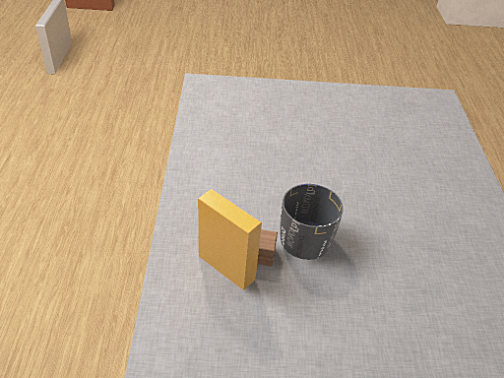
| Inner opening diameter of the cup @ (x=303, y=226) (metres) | 0.08 |
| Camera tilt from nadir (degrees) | 46 |
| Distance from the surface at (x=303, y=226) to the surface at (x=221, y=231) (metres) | 0.11 |
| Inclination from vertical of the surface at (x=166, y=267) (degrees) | 90 |
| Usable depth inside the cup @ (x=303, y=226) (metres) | 0.07 |
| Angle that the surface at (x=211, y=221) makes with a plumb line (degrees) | 0 |
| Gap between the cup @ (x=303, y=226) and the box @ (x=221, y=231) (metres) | 0.06 |
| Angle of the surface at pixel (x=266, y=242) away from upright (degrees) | 90 |
